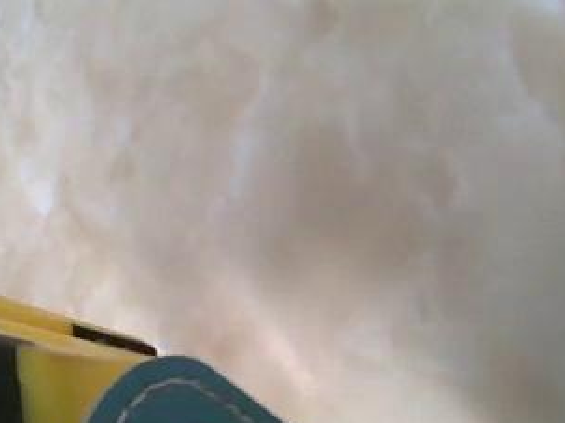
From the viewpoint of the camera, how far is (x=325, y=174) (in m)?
0.169

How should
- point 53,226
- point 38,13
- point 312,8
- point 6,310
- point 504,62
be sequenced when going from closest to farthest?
point 6,310 < point 504,62 < point 312,8 < point 53,226 < point 38,13

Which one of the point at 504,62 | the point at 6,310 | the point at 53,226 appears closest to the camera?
the point at 6,310

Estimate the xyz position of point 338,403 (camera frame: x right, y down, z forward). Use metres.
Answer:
(0.012, 0.041, 0.153)

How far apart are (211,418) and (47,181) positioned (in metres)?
0.195

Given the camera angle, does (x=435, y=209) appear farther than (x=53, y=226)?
No

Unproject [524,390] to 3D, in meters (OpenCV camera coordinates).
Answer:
(0.043, 0.032, 0.127)

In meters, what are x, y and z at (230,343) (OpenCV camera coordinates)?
(-0.013, 0.033, 0.178)

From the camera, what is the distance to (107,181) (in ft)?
0.745

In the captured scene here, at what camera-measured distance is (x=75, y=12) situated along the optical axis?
0.259 meters

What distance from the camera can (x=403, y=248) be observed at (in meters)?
0.151

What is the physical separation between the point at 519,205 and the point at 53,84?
181 millimetres

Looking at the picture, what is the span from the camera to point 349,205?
162 millimetres

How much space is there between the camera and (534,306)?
0.427ft

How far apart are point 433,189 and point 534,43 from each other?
1.26 inches

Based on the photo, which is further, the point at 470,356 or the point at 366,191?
the point at 366,191

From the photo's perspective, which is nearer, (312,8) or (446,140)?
(446,140)

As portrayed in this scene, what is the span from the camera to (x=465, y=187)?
14.4 cm

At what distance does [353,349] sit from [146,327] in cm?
7.1

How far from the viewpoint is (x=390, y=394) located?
0.477 ft

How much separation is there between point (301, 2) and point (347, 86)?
2.9 centimetres

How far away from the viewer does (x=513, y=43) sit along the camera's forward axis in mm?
144

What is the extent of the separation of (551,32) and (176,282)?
0.109m
